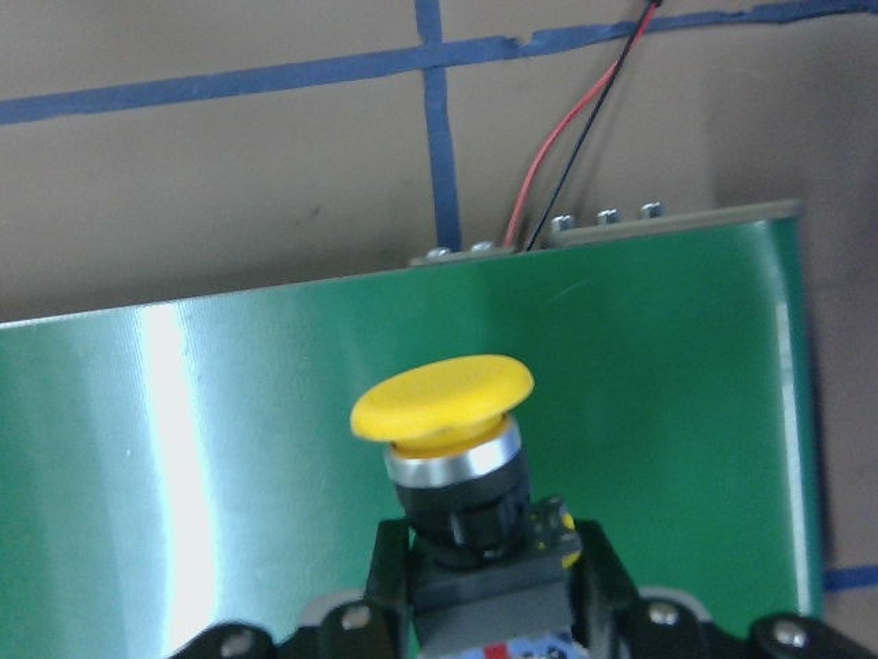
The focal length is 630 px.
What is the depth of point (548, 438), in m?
0.206
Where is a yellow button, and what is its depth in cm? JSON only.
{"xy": [441, 408], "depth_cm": 13.8}
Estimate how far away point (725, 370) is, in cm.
20.2
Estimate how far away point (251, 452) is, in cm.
20.9
